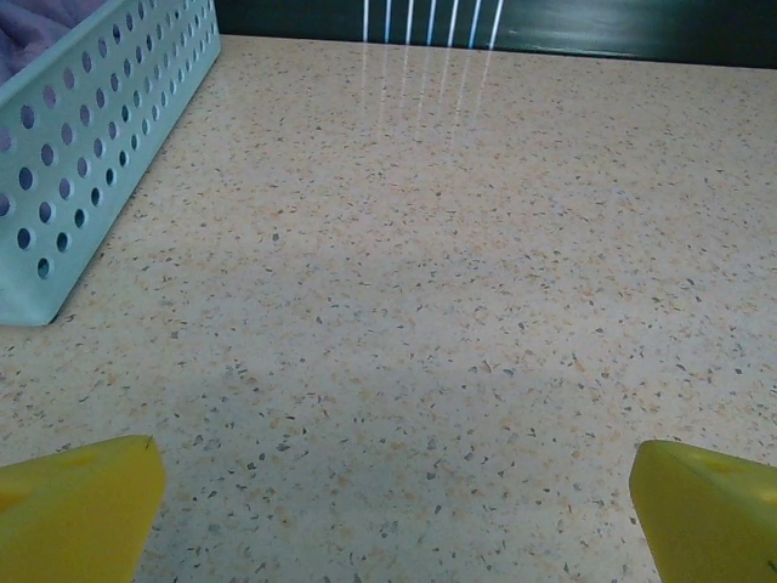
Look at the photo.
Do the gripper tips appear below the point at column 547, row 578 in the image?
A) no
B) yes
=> A
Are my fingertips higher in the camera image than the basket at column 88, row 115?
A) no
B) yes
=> A
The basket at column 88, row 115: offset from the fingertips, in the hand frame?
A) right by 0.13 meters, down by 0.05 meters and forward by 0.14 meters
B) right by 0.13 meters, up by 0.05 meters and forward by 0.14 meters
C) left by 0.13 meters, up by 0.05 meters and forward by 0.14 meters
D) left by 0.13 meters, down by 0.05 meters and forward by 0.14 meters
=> C
